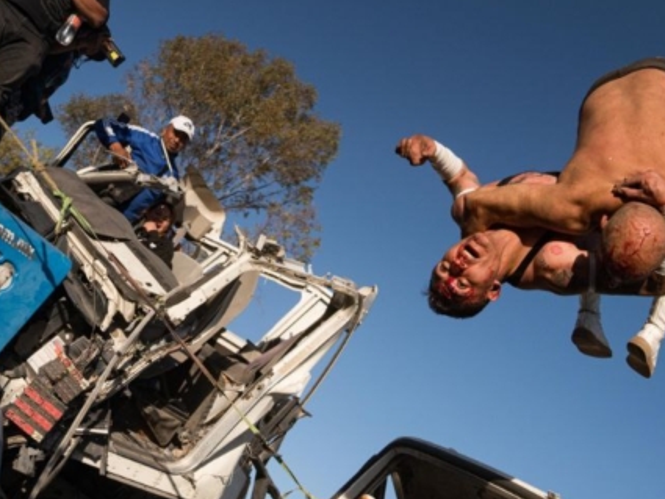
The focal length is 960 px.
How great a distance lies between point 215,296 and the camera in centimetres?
689

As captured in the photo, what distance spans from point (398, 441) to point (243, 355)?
226cm

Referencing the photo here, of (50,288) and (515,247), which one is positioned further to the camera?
(50,288)

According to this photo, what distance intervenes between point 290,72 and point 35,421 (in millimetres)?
19854

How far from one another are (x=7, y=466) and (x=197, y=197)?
3.16 m

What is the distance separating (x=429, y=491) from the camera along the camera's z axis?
5.68 m

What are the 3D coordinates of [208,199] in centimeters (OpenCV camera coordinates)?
(-107, -43, 833)

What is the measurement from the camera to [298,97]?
2485 cm

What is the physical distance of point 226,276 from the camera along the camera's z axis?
6.94 m

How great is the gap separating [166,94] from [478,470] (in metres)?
20.7

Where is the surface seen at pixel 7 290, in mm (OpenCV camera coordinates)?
(-1853, 231, 5422)

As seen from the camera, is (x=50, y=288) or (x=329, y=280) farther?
(x=329, y=280)

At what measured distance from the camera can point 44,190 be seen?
6498 millimetres

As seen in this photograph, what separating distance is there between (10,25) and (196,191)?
221 centimetres

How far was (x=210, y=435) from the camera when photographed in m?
6.97

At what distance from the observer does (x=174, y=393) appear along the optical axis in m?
7.24

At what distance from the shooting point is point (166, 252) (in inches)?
308

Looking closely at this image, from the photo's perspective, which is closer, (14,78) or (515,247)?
(515,247)

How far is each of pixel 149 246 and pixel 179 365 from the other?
3.36 ft

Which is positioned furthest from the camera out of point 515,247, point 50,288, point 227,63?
point 227,63

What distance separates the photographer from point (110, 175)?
287 inches

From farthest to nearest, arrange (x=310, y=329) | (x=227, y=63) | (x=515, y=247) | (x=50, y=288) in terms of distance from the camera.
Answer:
(x=227, y=63) → (x=310, y=329) → (x=50, y=288) → (x=515, y=247)

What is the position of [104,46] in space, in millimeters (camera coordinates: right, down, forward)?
(-1682, -1489, 7147)
